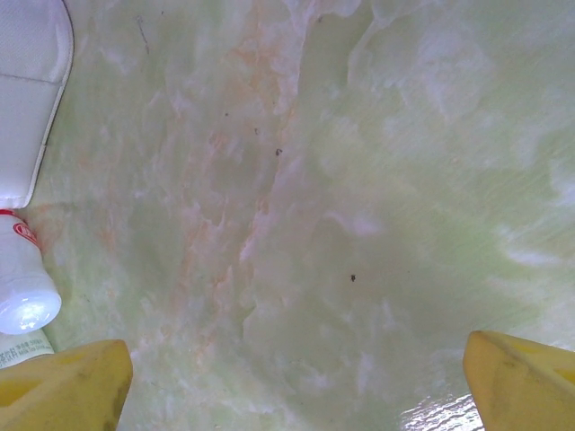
Query: Is there a red-capped bottle in this image?
Result: Yes.
